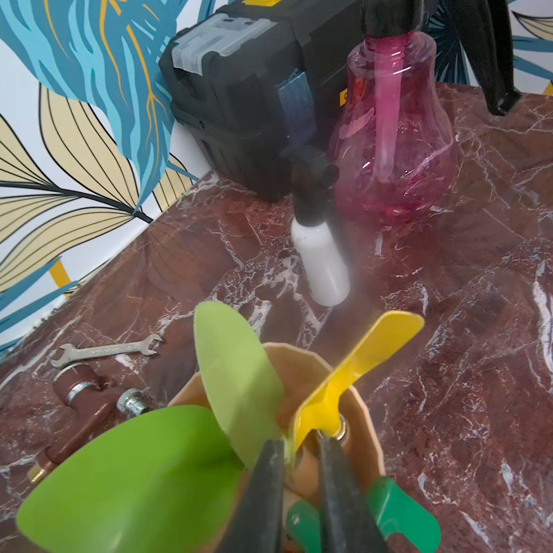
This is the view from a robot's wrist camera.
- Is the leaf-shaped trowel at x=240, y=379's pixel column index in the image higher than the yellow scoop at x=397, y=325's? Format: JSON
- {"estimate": "no"}
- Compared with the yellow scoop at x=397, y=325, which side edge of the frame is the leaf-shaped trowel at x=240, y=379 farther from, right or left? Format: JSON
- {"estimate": "right"}
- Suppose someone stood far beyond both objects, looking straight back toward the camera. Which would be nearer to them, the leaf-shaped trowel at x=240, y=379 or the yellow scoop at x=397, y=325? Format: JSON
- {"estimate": "the leaf-shaped trowel"}
